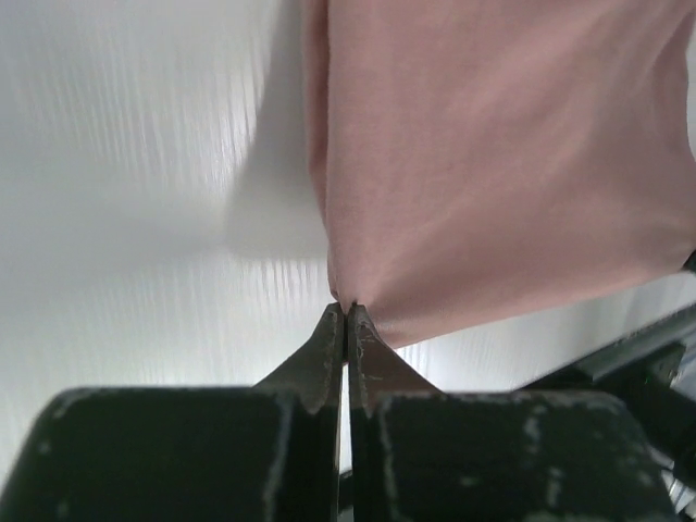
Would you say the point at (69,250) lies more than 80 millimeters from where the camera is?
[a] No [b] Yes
b
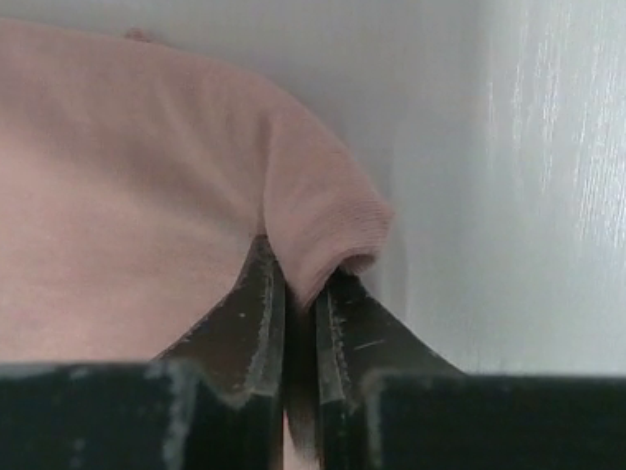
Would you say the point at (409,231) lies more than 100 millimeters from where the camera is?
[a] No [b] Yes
b
